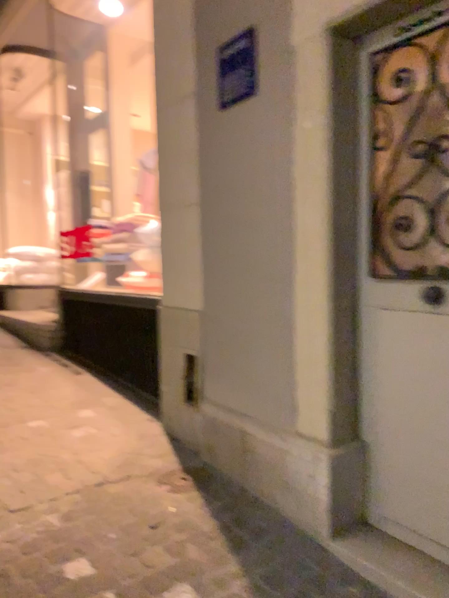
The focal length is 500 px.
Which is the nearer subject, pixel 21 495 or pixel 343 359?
pixel 343 359

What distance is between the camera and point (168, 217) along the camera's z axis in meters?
2.55

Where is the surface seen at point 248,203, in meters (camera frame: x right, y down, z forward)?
(0.11, -0.39, 2.17)

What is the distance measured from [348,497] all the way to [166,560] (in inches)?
27.9

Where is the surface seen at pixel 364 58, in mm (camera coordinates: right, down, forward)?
(483, -801, 1713)

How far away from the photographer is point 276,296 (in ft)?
6.71

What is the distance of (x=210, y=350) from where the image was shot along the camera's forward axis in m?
2.46

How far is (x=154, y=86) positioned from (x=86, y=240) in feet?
6.08

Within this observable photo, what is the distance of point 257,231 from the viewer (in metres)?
2.12

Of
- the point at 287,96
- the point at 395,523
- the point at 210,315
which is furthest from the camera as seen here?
the point at 210,315

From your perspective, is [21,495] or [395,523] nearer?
[395,523]

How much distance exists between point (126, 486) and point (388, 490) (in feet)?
3.62

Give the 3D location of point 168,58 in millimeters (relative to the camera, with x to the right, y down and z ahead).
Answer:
(-271, -1151, 2463)

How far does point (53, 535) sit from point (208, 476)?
0.73 metres

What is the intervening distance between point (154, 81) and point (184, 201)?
0.65 m

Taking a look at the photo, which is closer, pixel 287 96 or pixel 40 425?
pixel 287 96

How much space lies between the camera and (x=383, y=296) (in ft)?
5.79

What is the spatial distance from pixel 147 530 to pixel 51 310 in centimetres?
274

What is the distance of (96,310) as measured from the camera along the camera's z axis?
3883 millimetres

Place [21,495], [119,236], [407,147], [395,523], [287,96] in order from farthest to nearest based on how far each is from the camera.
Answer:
[119,236] → [21,495] → [287,96] → [395,523] → [407,147]

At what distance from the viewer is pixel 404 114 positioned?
5.47ft

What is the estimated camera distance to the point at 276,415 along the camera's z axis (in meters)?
2.08

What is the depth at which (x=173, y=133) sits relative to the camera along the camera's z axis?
8.22 feet
